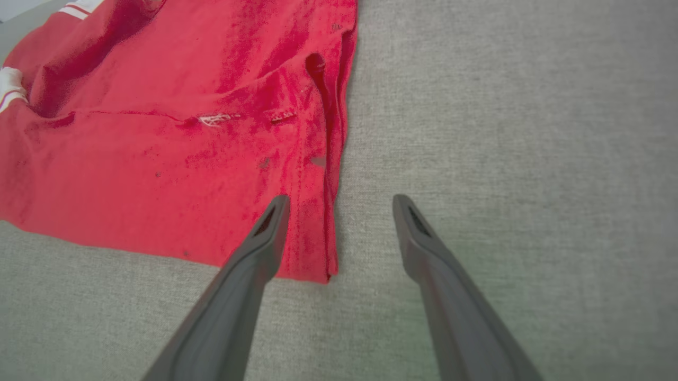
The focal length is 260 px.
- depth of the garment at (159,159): 16.5 centimeters
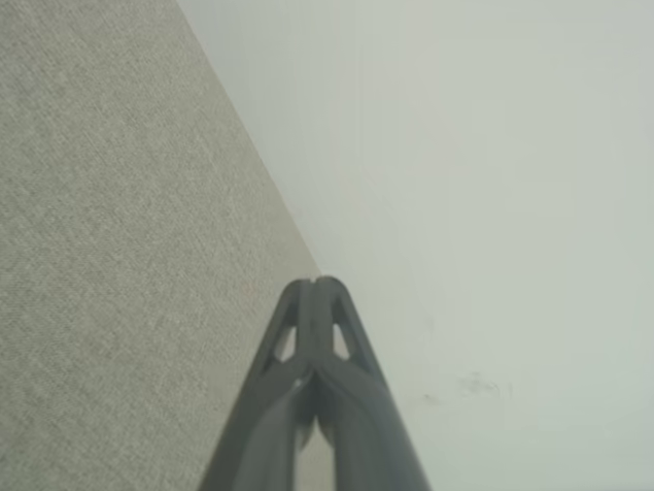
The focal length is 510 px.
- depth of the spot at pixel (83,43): 25.1 centimeters
